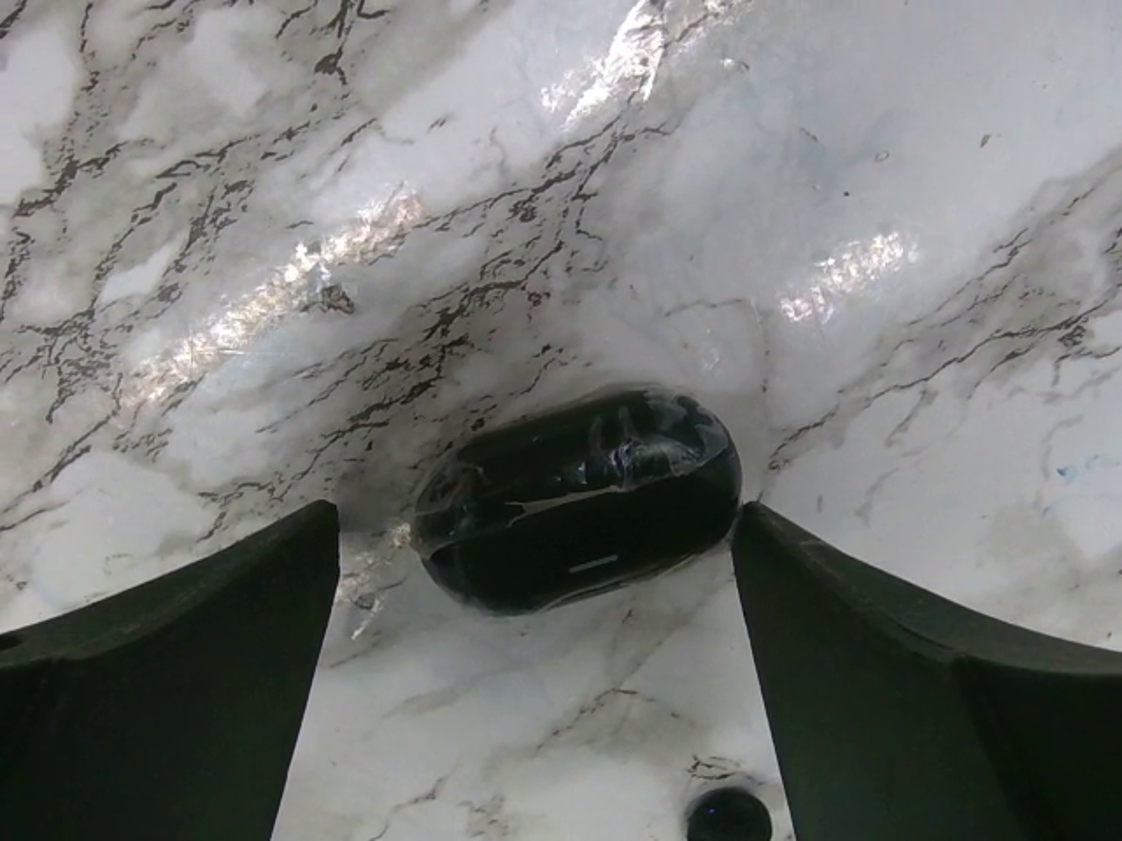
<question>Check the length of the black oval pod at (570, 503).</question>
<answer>Roughly 2.6 inches.</answer>
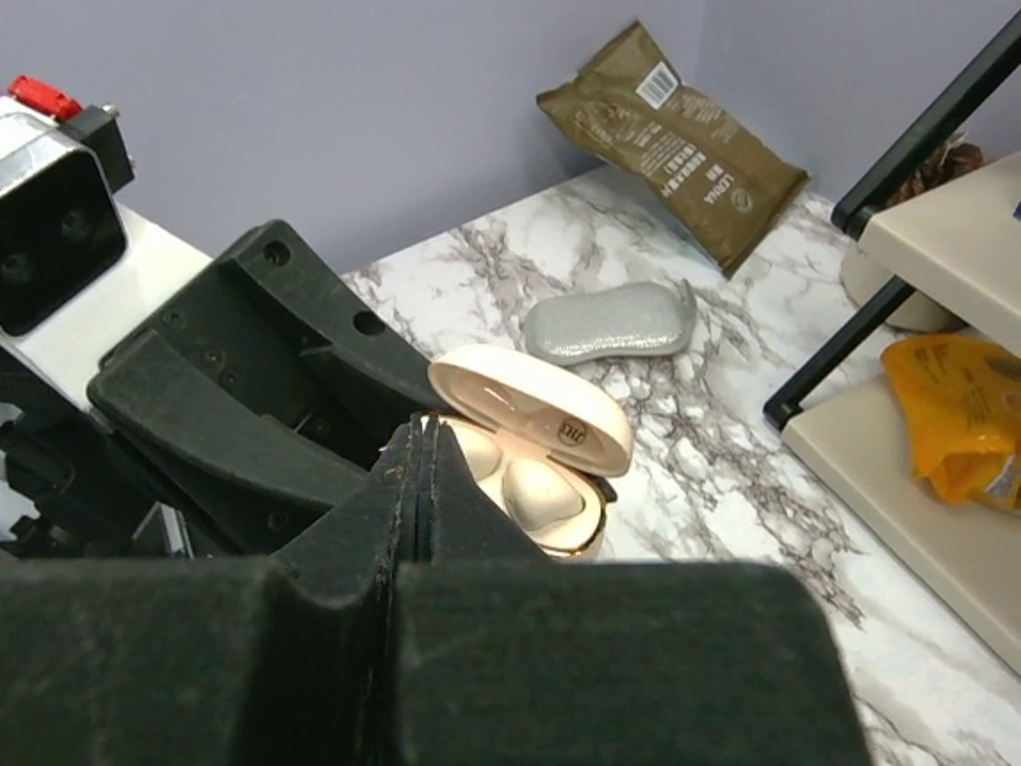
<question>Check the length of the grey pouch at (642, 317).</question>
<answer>Roughly 6.4 inches.</answer>
